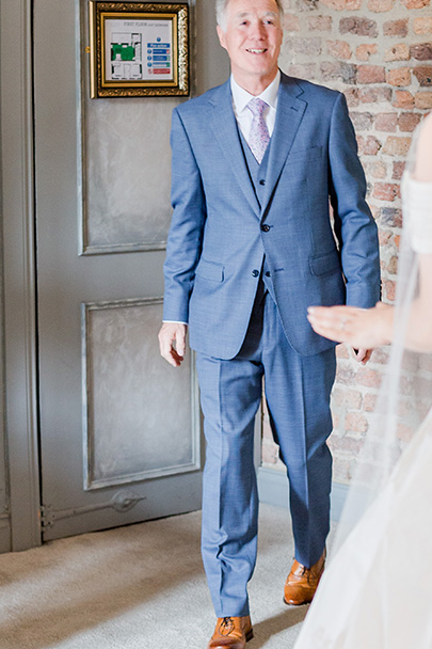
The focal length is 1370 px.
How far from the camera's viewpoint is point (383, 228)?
4.76 meters

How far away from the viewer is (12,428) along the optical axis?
15.3ft

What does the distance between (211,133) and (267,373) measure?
68cm

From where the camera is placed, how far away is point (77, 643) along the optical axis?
12.8 ft

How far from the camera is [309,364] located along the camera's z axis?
3.84m

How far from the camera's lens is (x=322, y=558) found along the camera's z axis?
13.6ft

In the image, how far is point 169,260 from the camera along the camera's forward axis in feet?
12.7

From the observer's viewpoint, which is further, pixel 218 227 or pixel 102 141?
pixel 102 141

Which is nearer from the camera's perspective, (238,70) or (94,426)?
(238,70)

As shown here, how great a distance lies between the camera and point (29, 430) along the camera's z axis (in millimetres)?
4713

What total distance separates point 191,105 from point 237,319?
62 centimetres

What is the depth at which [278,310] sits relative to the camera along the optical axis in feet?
12.4

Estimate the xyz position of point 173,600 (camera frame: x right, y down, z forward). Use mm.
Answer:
(-131, 851, 4234)

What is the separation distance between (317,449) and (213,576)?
47 centimetres

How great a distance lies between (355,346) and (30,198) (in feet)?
8.18

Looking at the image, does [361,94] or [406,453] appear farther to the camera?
[361,94]

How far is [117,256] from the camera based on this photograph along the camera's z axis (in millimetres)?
4889

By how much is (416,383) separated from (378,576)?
0.75m

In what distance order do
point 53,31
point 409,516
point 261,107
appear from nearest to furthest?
point 409,516 < point 261,107 < point 53,31

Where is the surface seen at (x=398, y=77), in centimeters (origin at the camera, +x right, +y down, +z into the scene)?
(63, -85, 468)

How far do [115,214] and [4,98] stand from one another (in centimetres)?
59

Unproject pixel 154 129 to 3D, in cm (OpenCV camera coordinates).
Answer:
(-22, -70, 495)

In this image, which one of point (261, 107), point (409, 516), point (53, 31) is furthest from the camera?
point (53, 31)
